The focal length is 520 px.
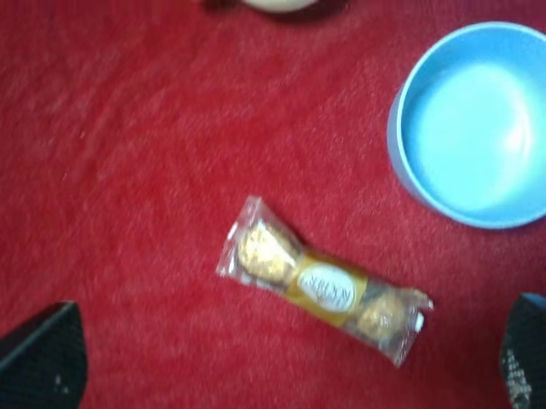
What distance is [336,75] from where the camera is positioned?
1.158ft

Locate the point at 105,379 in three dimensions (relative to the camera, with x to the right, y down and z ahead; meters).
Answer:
(-0.112, 0.120, 0.352)

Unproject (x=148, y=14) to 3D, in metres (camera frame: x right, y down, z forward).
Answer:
(-0.083, -0.127, 0.352)

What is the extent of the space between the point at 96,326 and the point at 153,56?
186 mm

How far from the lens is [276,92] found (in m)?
0.35

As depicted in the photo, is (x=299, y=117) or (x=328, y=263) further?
(x=299, y=117)

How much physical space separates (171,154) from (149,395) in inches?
6.43

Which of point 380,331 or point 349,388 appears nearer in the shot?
point 380,331

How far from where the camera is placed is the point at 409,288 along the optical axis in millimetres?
353

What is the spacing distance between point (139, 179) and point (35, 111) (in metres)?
0.08

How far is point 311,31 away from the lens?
35.3 centimetres

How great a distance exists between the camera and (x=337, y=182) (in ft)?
1.16

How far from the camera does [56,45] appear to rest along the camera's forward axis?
35.2 centimetres

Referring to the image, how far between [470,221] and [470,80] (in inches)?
4.22

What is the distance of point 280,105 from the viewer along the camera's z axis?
0.35 meters

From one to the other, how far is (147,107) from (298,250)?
0.14 meters

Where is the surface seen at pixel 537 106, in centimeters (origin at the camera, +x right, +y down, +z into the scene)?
(17.1, -6.2, 33.8)

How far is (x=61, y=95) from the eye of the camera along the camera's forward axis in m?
0.35

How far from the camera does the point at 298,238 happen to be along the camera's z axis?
353 millimetres

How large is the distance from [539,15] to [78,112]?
12.56 inches
